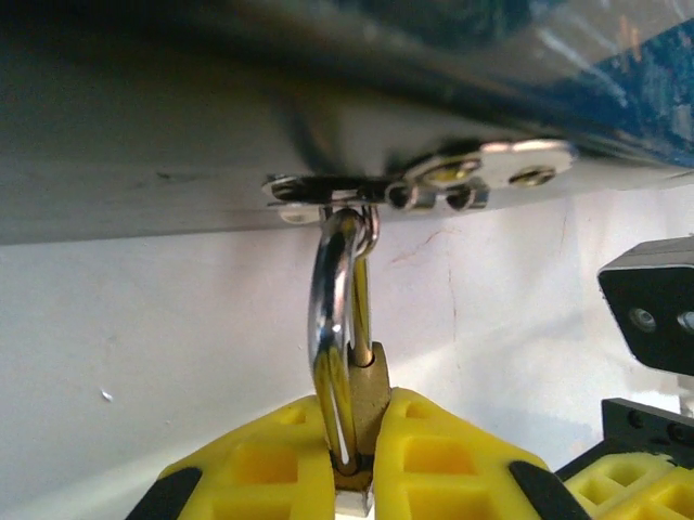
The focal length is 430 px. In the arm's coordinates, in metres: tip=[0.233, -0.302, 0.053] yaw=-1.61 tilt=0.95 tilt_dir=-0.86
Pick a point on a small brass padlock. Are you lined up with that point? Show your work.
Small brass padlock: at (370, 381)
Going straight down, the gripper lands at: (268, 394)
Error right in the picture ≈ -0.004 m
Error up in the picture ≈ 0.009 m
Picture right, in the arm's axes = (cos(yaw), sin(yaw)) = (cos(-1.61), sin(-1.61)) = (-0.039, -0.999)
Picture up, in the arm's axes = (-sin(yaw), cos(yaw)) = (0.999, -0.039)
Move = error right · picture right + error up · picture up = -0.004 · (-0.039, -0.999) + 0.009 · (0.999, -0.039) = (0.009, 0.004) m
Target = tip + move = (0.233, -0.302) + (0.009, 0.004) = (0.242, -0.298) m
Distance to move = √(0.009² + 0.004²) = 0.010 m
Lined up (within 0.02 m)? 0.010 < 0.02, so yes
